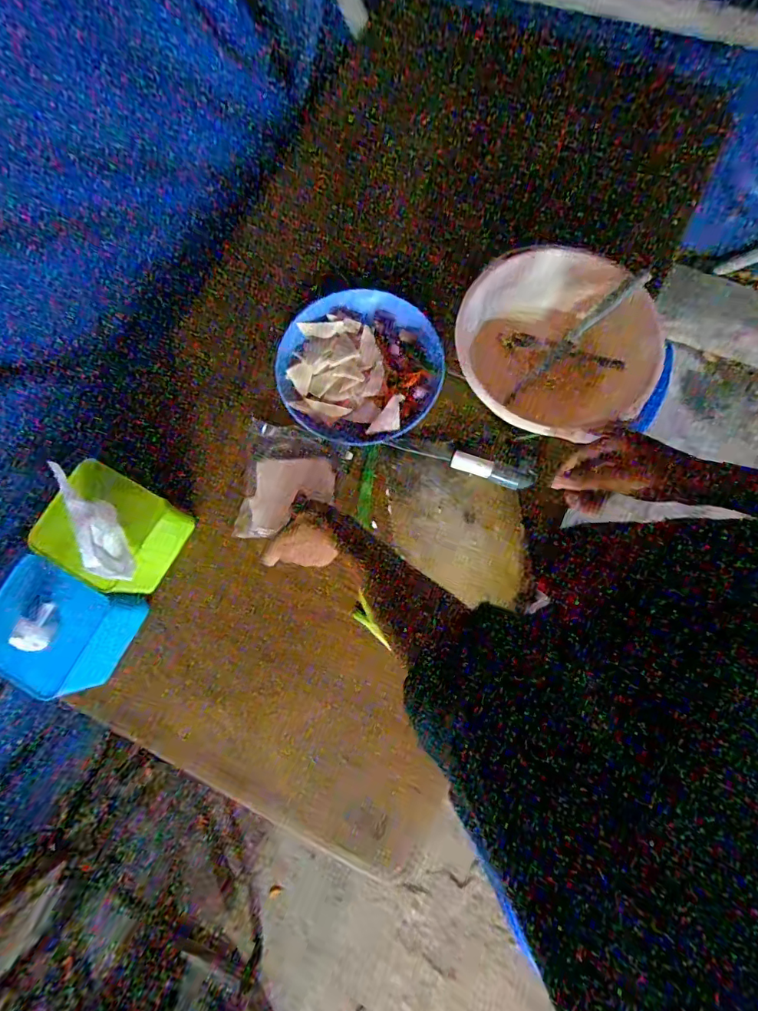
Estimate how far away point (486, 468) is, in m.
0.62
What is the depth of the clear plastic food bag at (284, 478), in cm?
65.9
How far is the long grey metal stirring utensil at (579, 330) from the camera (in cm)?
64.9
